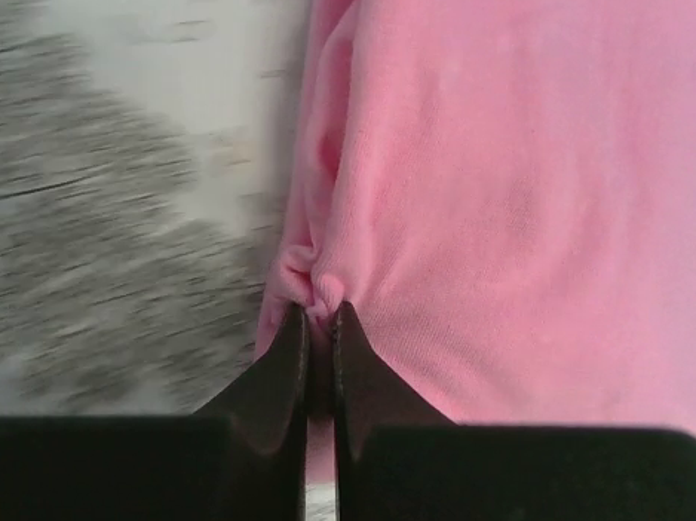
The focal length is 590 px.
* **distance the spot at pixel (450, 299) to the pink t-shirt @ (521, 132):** 5.3 cm.
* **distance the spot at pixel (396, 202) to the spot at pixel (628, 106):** 9.8 cm.
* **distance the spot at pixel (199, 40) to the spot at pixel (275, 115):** 2.5 cm.
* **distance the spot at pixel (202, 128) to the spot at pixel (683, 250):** 19.2 cm.
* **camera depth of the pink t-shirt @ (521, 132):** 17.2 cm.
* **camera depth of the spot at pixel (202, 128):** 13.4 cm.
